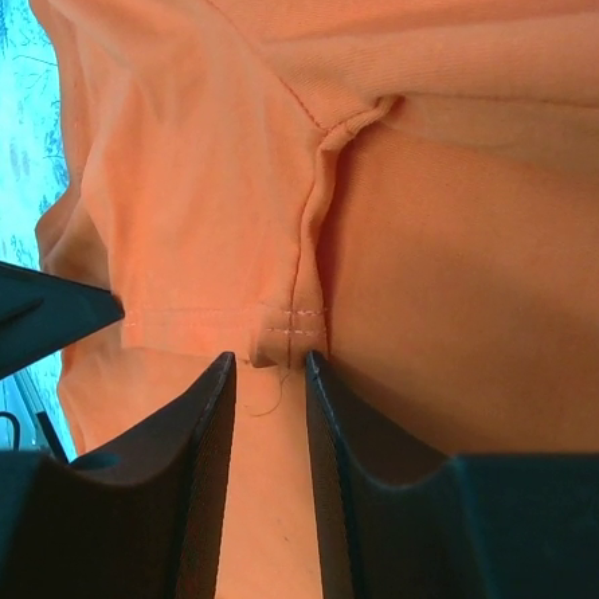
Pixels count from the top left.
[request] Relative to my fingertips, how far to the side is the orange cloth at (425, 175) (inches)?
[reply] 1.3 inches right
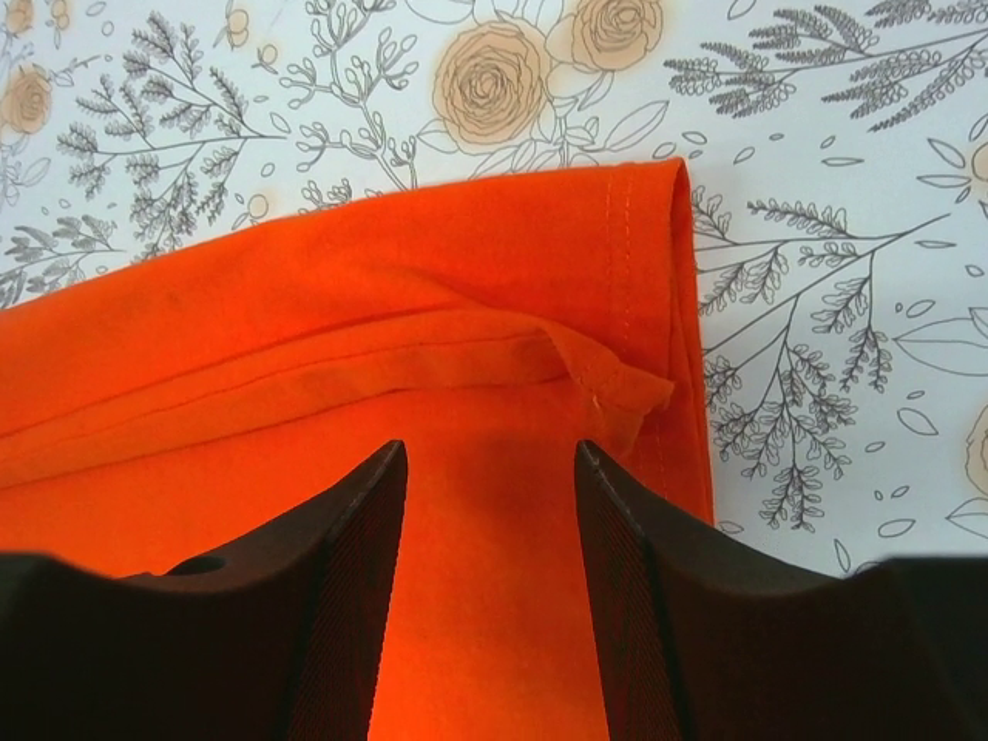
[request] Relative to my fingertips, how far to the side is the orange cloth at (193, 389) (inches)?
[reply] 4.2 inches left
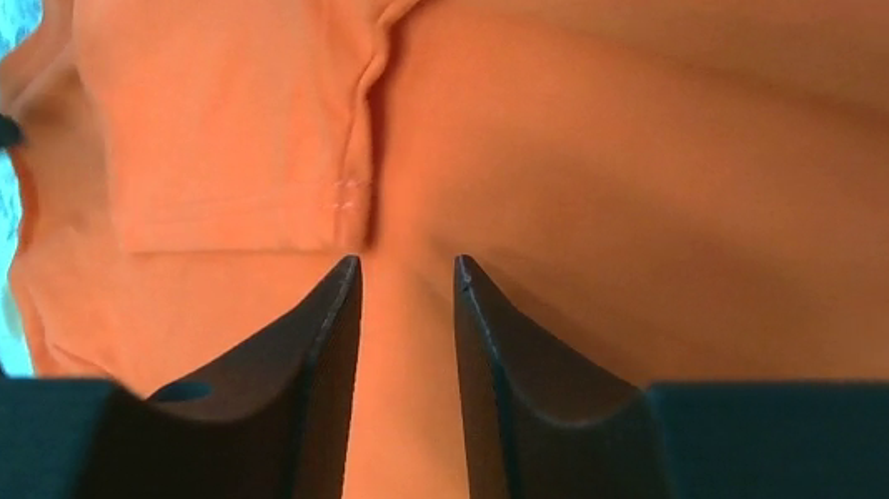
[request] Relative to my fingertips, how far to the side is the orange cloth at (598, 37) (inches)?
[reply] 1.6 inches right
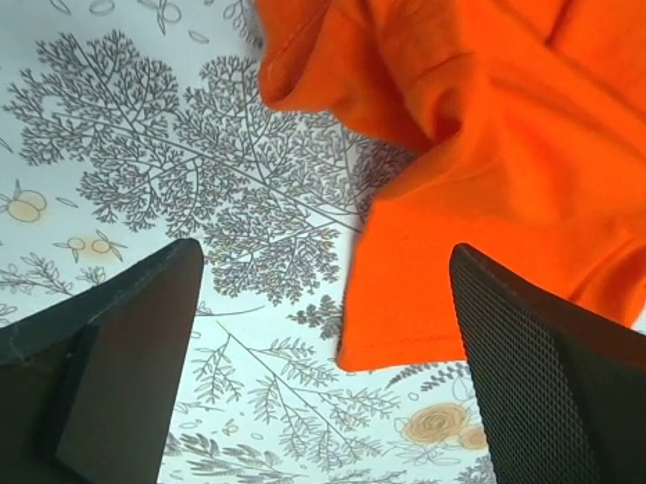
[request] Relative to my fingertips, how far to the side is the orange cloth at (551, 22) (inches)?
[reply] 3.0 inches right
